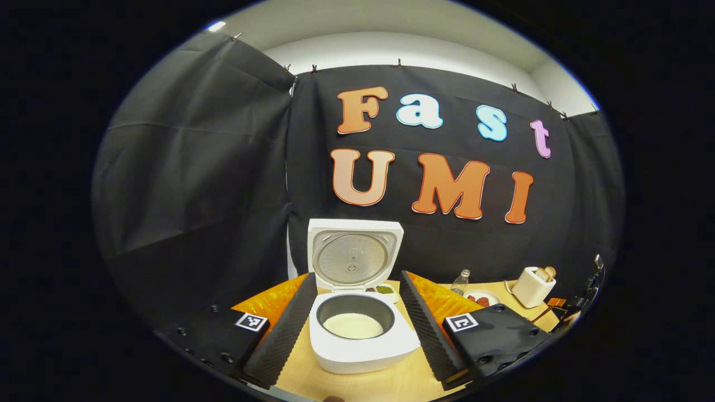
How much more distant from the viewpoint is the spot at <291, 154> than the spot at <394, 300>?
About 14.2 in
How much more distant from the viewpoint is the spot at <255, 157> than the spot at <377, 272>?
About 10.3 in
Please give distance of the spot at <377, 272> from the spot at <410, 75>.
About 43.5 in
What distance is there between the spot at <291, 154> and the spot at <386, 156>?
About 21.7 in
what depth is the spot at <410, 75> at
About 28.9 in
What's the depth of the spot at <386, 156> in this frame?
About 32.5 in
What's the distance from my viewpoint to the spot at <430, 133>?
About 29.8 in
